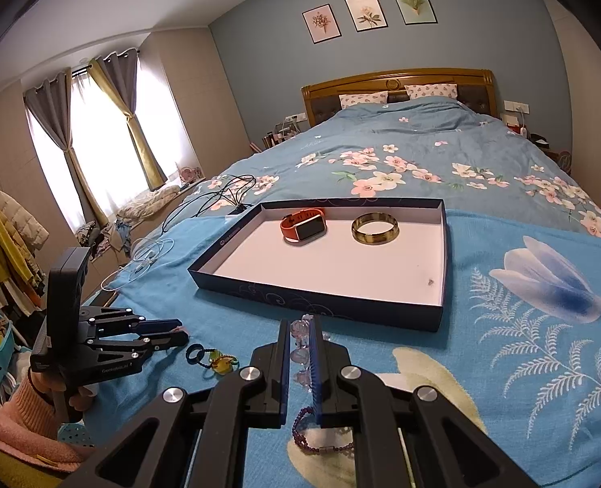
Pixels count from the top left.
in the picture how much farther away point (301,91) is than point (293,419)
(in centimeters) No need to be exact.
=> 207
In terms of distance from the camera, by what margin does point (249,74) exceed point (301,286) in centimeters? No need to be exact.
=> 208
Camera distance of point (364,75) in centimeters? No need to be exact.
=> 181
